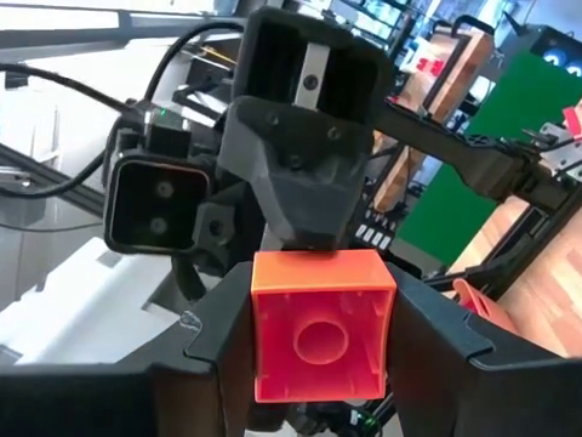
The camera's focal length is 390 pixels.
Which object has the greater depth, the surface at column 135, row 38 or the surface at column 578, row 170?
the surface at column 135, row 38
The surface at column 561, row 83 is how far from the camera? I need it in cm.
around 135.9 cm
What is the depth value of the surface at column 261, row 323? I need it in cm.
around 8.5 cm
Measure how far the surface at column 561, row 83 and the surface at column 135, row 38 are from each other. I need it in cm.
around 215.6 cm
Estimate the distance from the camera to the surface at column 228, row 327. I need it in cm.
around 6.9 cm
